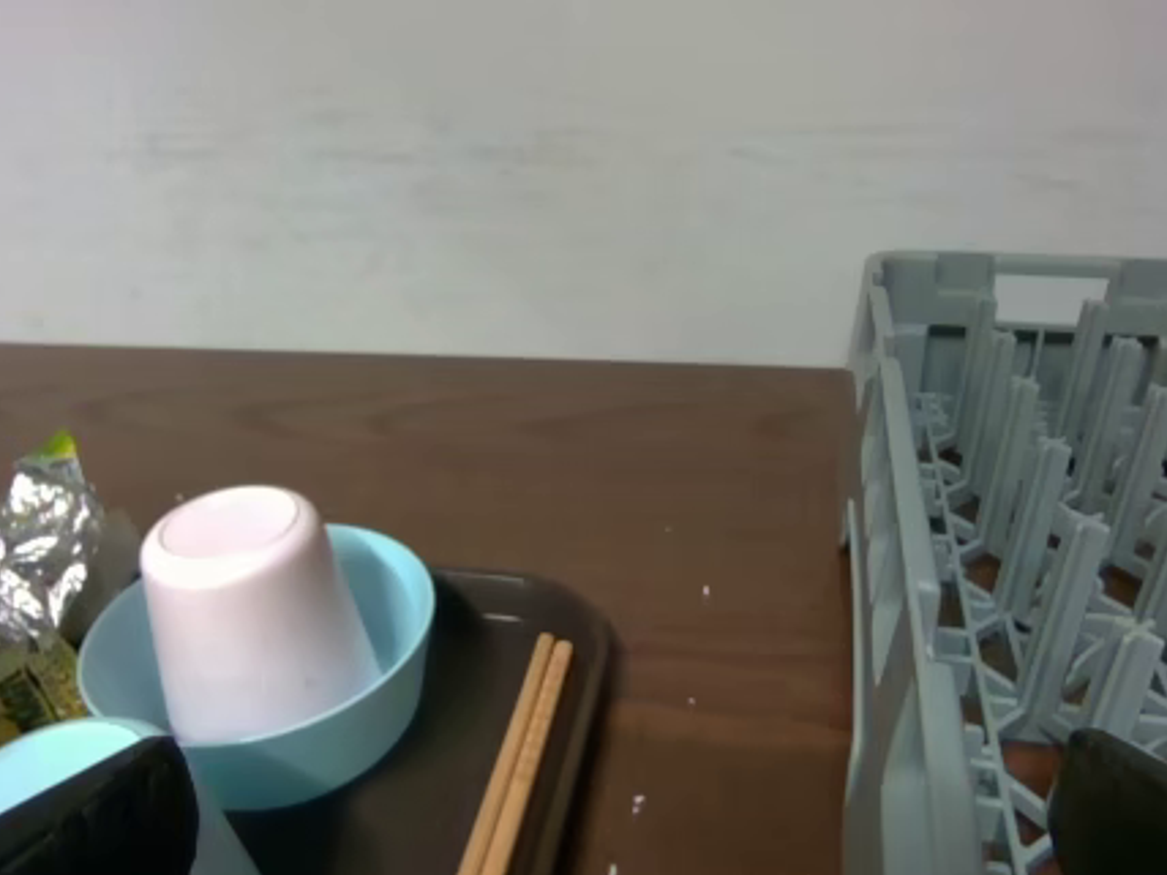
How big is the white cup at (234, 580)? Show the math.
Actual span ~ 8.3 cm
Endpoints: (206, 494), (285, 729)
Span in pixels = sqrt((285 - 206)**2 + (729 - 494)**2) = 248 px
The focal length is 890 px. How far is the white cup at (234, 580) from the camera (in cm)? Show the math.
Distance from the camera = focal length * actual span / span in pixels = 890 * 8.3 / 248 = 29.8 cm
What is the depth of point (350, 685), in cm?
30.5
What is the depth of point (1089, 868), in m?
0.089
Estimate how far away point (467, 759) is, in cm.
31.5
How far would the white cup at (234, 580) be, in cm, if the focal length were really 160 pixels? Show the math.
Distance from the camera = focal length * actual span / span in pixels = 160 * 8.3 / 248 = 5.4 cm
